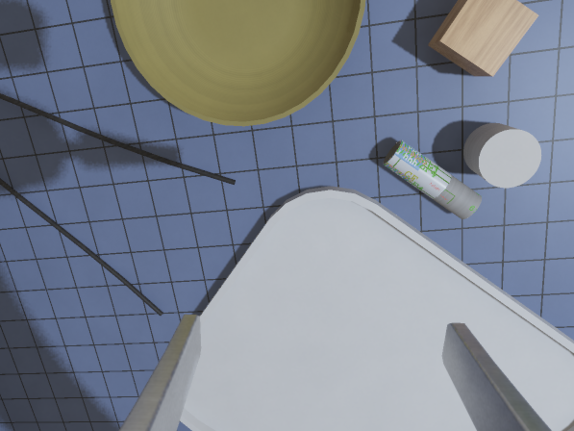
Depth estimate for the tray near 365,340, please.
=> It's about 35.7 centimetres away.
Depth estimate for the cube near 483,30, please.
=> It's about 24.4 centimetres away.
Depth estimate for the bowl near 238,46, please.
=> It's about 29.5 centimetres away.
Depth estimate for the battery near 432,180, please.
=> It's about 29.1 centimetres away.
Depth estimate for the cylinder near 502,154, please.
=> It's about 26.6 centimetres away.
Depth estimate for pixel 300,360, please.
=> It's about 37.1 centimetres away.
